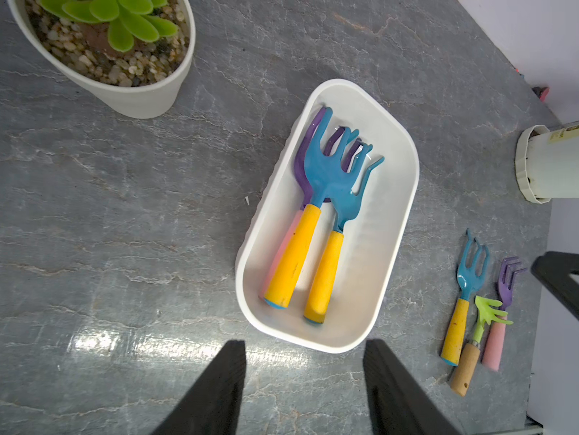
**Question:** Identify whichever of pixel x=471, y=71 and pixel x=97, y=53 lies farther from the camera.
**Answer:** Pixel x=471, y=71

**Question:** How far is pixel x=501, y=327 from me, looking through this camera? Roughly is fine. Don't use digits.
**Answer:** Eighteen inches

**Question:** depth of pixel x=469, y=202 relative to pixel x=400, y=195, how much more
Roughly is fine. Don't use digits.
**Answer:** Six inches

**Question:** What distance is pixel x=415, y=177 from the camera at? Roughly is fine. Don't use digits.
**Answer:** Eleven inches

